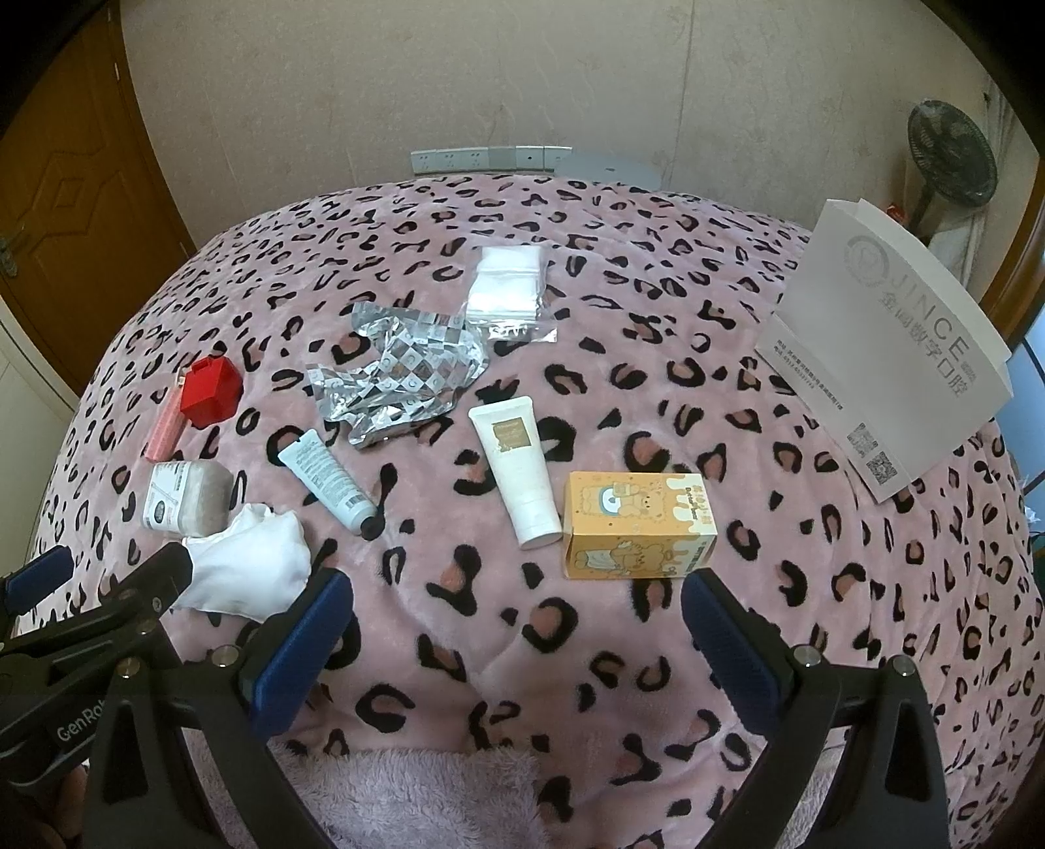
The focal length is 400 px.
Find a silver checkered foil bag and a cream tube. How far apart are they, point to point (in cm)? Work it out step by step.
Silver checkered foil bag: pixel (430, 354), depth ~ 27.2 cm
Cream tube: pixel (506, 426), depth ~ 27.1 cm
Offset in the image plane ~ 7.4 cm
Depth offset = 27.2 - 27.1 = 0.1 cm
Distance = sqrt(offset in the image plane**2 + depth offset**2) = sqrt(7.4**2 + 0.1**2) = 7.4 cm
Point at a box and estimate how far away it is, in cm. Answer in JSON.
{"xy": [626, 523], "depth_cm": 19.8}
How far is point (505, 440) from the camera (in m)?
0.263
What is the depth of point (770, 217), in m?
0.525
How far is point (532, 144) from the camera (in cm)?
96.5
